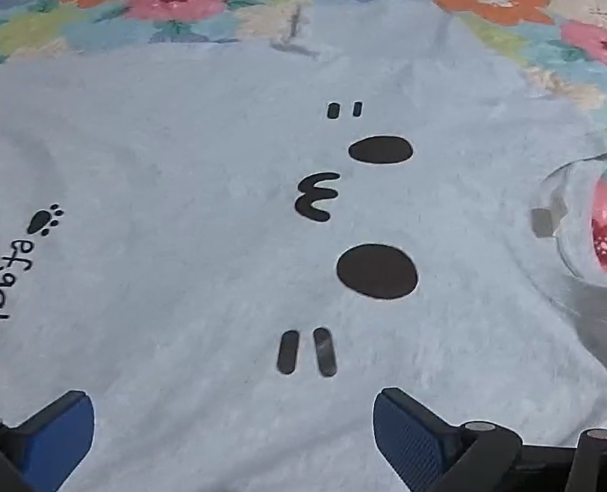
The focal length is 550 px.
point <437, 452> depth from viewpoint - 3.9 inches.
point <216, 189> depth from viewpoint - 15.7 inches.
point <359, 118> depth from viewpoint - 18.1 inches.
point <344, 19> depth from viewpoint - 24.3 inches.
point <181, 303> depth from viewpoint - 12.8 inches.
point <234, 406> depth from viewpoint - 10.8 inches.
